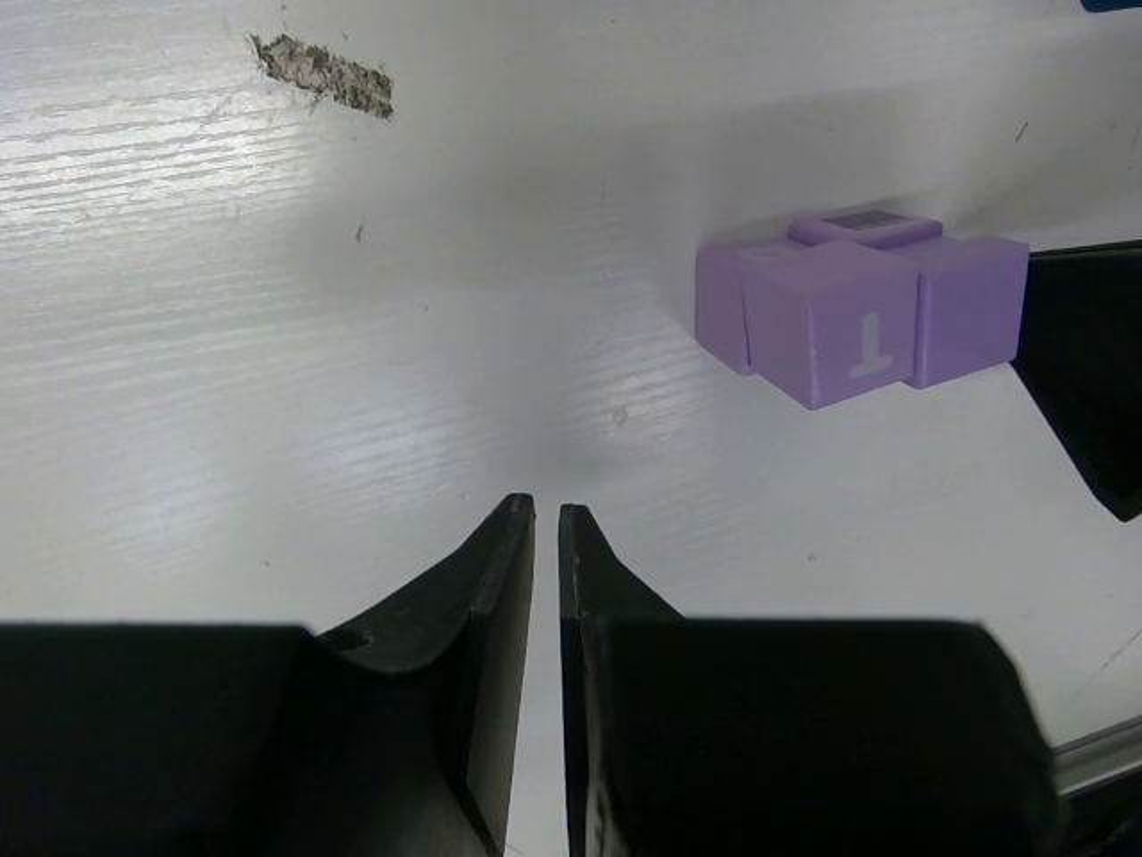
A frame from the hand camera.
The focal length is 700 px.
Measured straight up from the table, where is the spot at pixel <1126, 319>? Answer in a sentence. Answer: Its height is 2.8in.
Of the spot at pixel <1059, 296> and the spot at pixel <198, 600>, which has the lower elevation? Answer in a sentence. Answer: It's the spot at pixel <198, 600>.
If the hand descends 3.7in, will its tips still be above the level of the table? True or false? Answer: false
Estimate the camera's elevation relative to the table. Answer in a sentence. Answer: It's 7.5in up.
